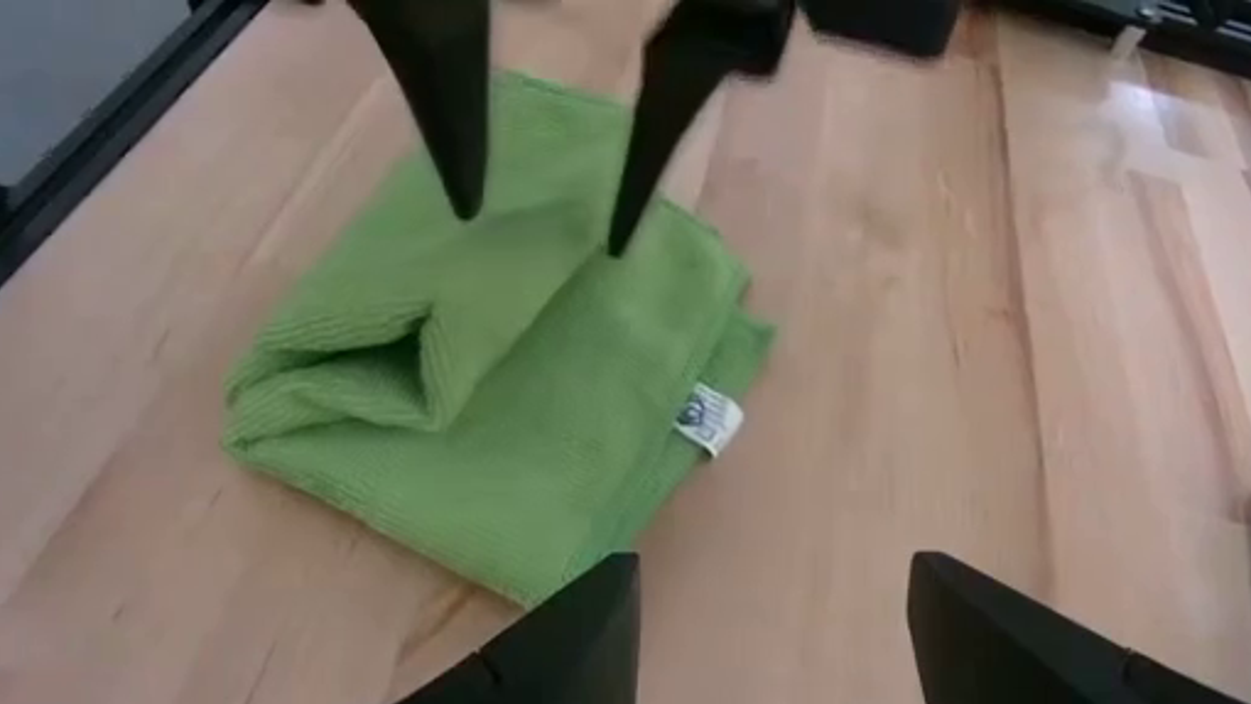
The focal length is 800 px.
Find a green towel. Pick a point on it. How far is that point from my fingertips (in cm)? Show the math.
Where the fingertips would meet: at (788, 584), depth ~ 10.9 cm
Green towel: at (464, 378), depth ~ 21.8 cm
Forward = object depth - fingertip depth = 21.8 - 10.9 = 10.9 cm
Right of the fingertips ~ -7.8 cm
Down from the fingertips ~ -3.7 cm
Total distance = sqrt(forward**2 + right**2 + down**2) = sqrt(10.9**2 + (-7.8)**2 + (-3.7)**2) = 13.9 cm
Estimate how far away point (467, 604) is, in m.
0.209
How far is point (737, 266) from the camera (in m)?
0.293
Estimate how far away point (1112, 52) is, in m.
0.460
